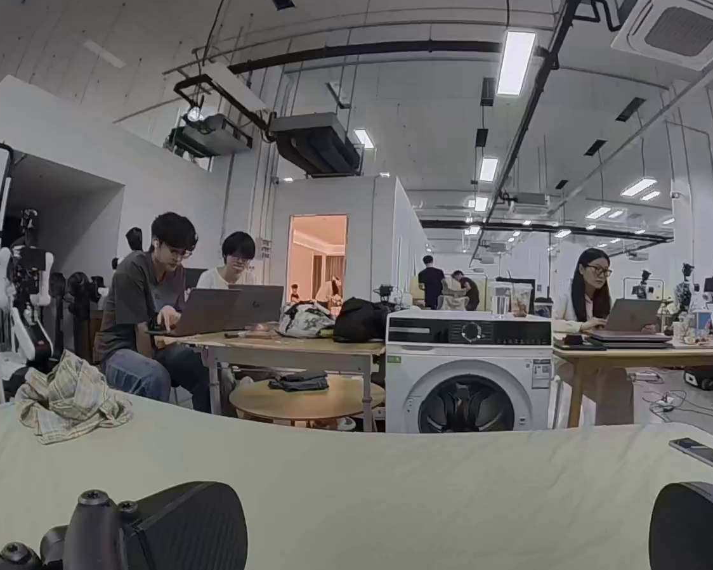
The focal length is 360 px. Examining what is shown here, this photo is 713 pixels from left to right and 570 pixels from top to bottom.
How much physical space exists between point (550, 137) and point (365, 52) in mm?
5777

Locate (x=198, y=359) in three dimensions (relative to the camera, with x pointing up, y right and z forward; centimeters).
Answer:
(-34.4, -79.6, 168.4)

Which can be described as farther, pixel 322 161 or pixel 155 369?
pixel 322 161

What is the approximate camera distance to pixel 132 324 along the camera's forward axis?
5.088 feet

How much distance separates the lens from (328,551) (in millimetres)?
385

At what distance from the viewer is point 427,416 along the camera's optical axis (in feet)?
3.938

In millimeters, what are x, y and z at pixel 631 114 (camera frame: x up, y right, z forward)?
(3771, 5417, 5438)

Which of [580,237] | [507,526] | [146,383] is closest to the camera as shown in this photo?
[507,526]

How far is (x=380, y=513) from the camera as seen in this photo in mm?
478

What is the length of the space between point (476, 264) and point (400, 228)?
212.6cm

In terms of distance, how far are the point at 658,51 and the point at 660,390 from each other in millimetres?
3381

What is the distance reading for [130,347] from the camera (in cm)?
155.6

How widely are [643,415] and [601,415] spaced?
1279 mm

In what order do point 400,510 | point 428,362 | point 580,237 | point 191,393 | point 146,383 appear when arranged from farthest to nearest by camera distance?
1. point 580,237
2. point 191,393
3. point 146,383
4. point 428,362
5. point 400,510

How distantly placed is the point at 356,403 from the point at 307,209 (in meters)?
5.420

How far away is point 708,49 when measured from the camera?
63.15 inches

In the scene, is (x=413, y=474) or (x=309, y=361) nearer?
(x=413, y=474)

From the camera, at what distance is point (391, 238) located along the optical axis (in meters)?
6.274

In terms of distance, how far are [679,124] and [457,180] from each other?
4.934m

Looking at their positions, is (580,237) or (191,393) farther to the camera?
(580,237)

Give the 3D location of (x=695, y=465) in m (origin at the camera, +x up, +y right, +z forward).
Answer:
(-0.361, 0.647, 0.423)

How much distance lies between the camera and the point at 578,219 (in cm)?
721.7

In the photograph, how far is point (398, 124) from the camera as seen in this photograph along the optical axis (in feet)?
24.824
